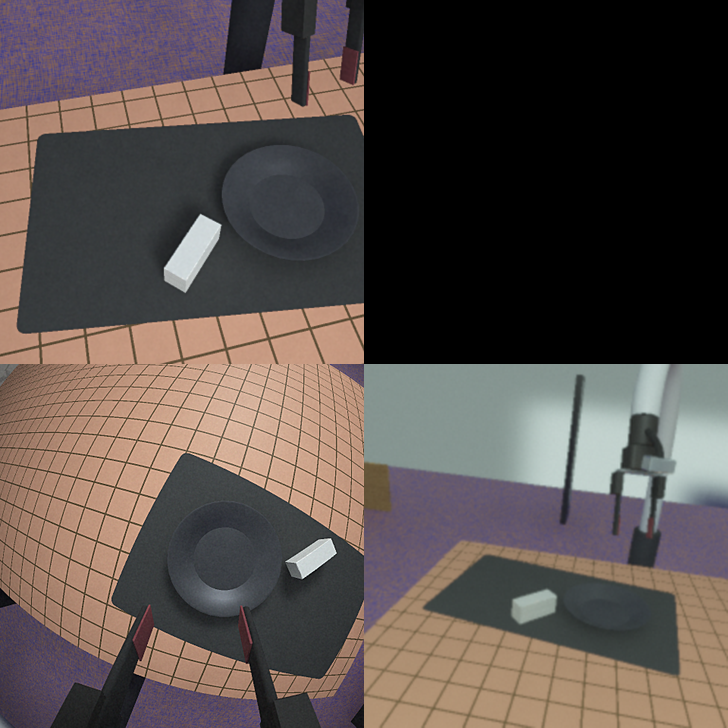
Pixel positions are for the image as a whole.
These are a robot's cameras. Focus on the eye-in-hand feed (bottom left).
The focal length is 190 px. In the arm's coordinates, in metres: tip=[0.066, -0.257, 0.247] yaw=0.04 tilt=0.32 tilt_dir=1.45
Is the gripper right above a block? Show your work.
Block: at (311, 558)
Going straight down, the gripper lands at: (196, 584)
Gap right in the image ≈ 0.181 m
Gap up in the image ≈ 0.037 m
Image right, in the arm's axes = (cos(yaw), sin(yaw)) = (cos(0.04), sin(0.04)) = (0.999, 0.040)
Image up, in the arm's axes = (-sin(yaw), cos(yaw)) = (-0.040, 0.999)
Move = gap right × image right + gap up × image up = 0.181 × (0.999, 0.040) + 0.037 × (-0.040, 0.999) = (0.179, 0.044) m
Goal = tip + move = (0.066, -0.257) + (0.179, 0.044) = (0.245, -0.213) m
Length of the move = √(0.179² + 0.044²) = 0.184 m
Lined up (within 0.02 m)? 0.184 ≥ 0.02, so no
